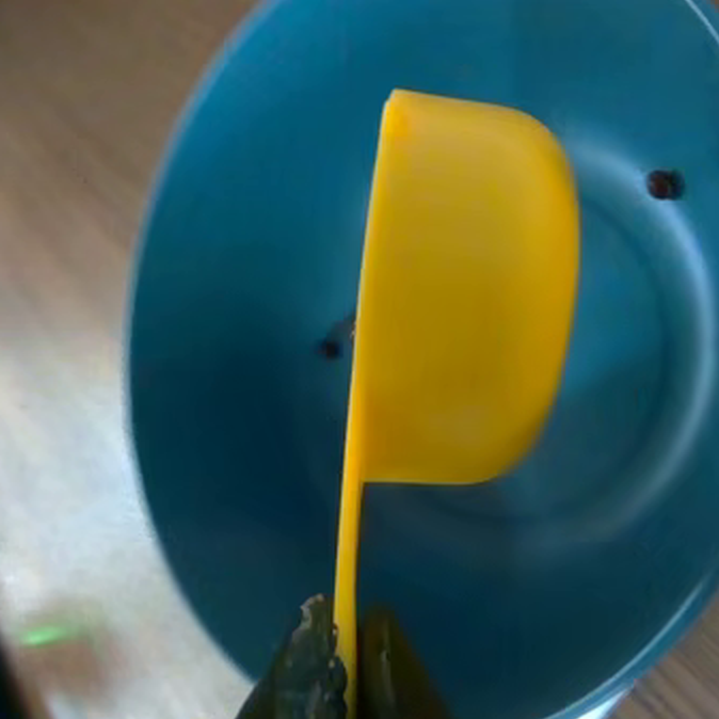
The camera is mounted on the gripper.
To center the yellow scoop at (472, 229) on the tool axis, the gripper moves 1 inch to the right and 2 inches up.
